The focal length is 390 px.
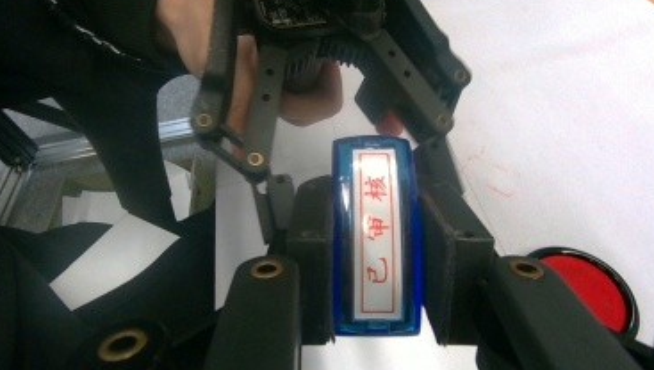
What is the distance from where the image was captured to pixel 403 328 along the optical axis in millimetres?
87

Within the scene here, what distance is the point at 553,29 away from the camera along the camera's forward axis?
1.357 feet

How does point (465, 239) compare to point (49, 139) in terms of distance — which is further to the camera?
point (49, 139)

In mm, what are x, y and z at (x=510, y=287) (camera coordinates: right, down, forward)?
(31, 17, 65)

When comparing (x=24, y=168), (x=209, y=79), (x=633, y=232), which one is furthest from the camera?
(x=24, y=168)

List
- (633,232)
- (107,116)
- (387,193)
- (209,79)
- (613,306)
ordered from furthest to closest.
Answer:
(107,116), (633,232), (613,306), (209,79), (387,193)

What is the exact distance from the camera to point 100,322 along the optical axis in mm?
271

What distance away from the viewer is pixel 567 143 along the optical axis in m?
0.317

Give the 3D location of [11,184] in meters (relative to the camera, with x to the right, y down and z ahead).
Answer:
(-1.024, -0.003, 1.279)

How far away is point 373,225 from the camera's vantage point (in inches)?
3.55

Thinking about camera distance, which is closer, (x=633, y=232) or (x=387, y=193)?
(x=387, y=193)

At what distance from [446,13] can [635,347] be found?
46.2cm

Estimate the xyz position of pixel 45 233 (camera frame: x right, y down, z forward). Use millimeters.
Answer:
(-252, 44, 352)

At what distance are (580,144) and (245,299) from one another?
0.341 meters

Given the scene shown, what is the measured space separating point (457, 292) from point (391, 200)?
0.026 m

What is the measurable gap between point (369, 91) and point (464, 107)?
0.218 metres

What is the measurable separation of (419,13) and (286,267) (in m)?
0.130

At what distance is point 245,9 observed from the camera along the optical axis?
0.483 ft

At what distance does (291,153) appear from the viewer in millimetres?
338

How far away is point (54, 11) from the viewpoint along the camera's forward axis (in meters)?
0.251

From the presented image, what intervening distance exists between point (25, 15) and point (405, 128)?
10.02 inches

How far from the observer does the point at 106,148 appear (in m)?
0.434

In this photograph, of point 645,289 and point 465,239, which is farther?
point 645,289
